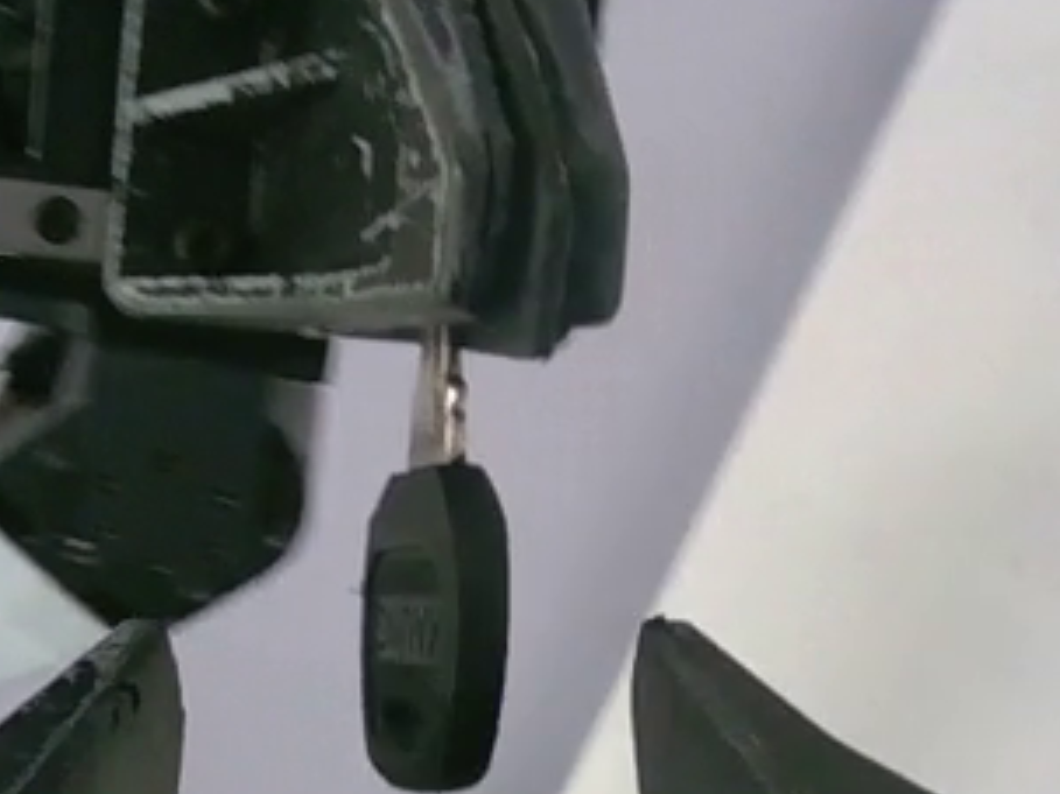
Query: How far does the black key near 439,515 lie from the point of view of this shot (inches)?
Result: around 5.3 in
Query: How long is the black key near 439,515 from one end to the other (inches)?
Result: around 1.2 in
